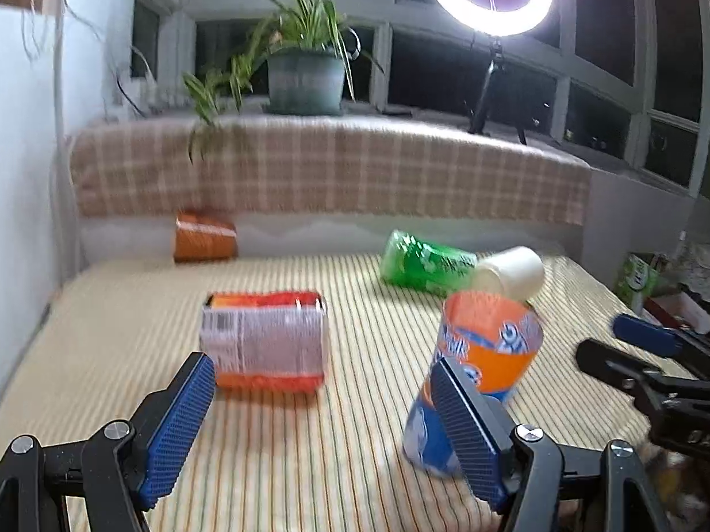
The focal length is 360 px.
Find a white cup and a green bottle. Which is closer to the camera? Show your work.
White cup: pixel (513, 274), depth ≈ 37.6 cm
Green bottle: pixel (414, 263), depth ≈ 42.6 cm
Compare the depths: 37.6 < 42.6
Answer: white cup
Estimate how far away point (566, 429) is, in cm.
24.1
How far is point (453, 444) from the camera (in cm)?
9.0
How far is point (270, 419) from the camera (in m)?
0.262
